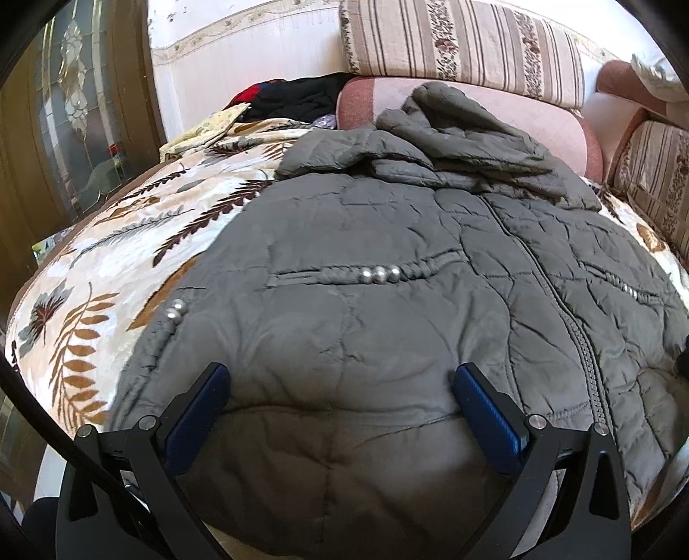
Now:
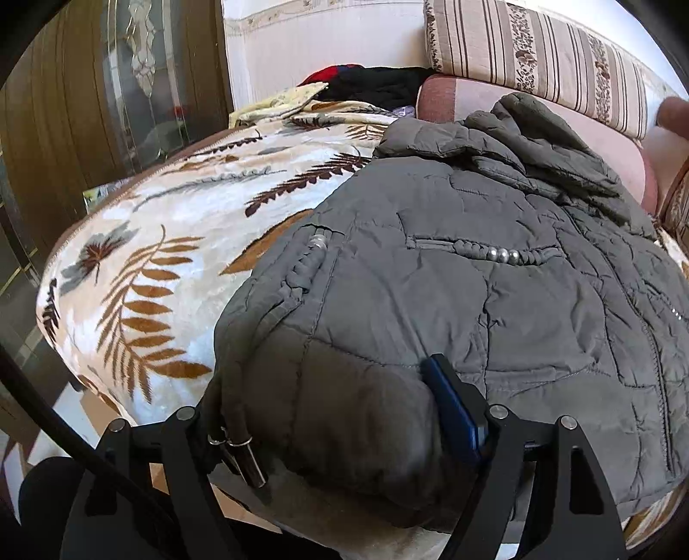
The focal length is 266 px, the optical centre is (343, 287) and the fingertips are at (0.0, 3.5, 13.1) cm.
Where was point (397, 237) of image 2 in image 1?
[258, 278]
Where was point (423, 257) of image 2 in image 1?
[277, 297]
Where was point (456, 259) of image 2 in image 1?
[318, 290]
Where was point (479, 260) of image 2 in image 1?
[349, 285]
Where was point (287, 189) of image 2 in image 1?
[191, 230]
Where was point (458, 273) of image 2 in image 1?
[316, 307]
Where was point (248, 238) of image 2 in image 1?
[150, 290]
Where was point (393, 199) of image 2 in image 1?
[267, 232]
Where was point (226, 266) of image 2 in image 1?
[131, 322]
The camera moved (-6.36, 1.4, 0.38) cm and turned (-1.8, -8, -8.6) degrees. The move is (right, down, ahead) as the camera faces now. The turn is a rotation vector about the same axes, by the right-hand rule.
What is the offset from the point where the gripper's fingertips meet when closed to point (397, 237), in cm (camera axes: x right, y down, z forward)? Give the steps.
In image 1: (258, 278)
Lens distortion: small
Corrected for the turn = (258, 278) rotated by (1.8, 8, 8.6) degrees = (300, 261)
Parallax in x = 300 - 397 = -97 px
Pixels from centre = 300 - 343 = -43 px
Depth = (focal length · move right - pixels from centre · move ahead) / parallax = (266 · (-6.36) - (-43) · 0.38) / (-97) = (-1691.76 - (-16.34)) / (-97) = -1675.42 / (-97) = 17.3 cm
Right of the camera = (x - centre x) · depth / focal length = (397 - 343) · 17.3 / 266 = 3.5 cm
Down from the camera = (y - centre y) · depth / focal length = (237 - 287) · 17.3 / 266 = -3.3 cm
From the fingertips = (right, down, depth) - fingertips = (3.5, -3.3, 17.3) - (0.0, 3.5, 13.1) = (3.5, -6.8, 4.2) cm
Is that point where the fingertips would close? no
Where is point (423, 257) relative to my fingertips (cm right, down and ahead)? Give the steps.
In image 1: (277, 297)
Lens distortion: small
Corrected for the turn = (277, 297) rotated by (1.8, 8, 8.6) degrees = (315, 282)
Parallax in x = 315 - 423 = -108 px
Pixels from centre = 315 - 343 = -28 px
Depth = (focal length · move right - pixels from centre · move ahead) / parallax = (266 · (-6.36) - (-28) · 0.38) / (-108) = (-1691.76 - (-10.64)) / (-108) = -1681.12 / (-108) = 15.6 cm
Right of the camera ≈ 4.9 cm
Down from the camera ≈ -1.8 cm
From the fingertips = (right, down, depth) - fingertips = (4.9, -1.8, 15.6) - (0.0, 3.5, 13.1) = (4.9, -5.3, 2.5) cm
Is that point where the fingertips would close? no
